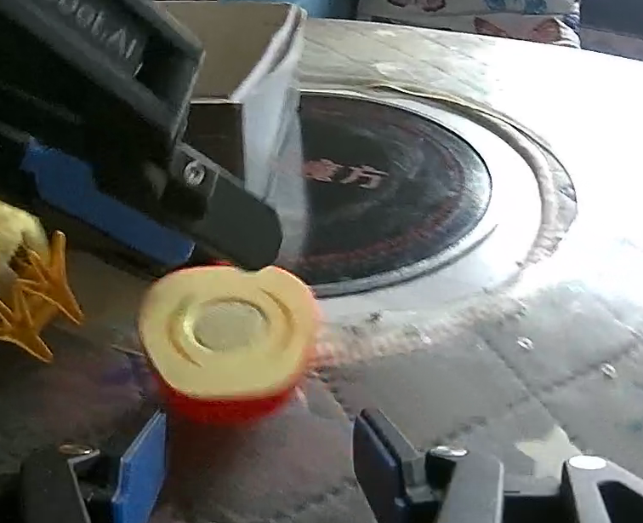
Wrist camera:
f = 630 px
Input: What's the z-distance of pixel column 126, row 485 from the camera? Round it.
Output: 10 cm
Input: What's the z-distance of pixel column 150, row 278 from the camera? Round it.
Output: 25 cm
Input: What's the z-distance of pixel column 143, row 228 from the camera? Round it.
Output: 18 cm
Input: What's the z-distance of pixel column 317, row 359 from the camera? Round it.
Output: 21 cm
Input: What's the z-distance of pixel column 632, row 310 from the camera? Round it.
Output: 24 cm
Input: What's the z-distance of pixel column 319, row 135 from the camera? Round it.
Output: 38 cm
